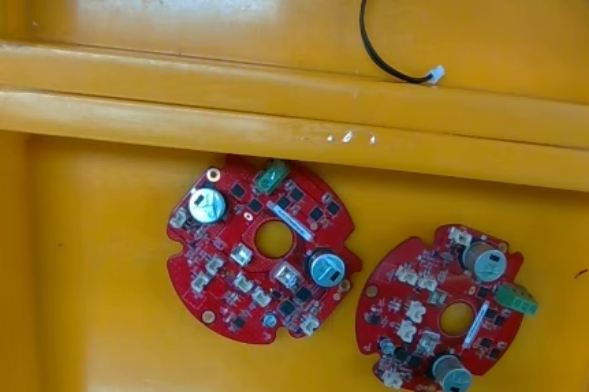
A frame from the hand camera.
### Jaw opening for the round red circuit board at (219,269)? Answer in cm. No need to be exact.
9

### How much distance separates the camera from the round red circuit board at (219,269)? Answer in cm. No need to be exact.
26

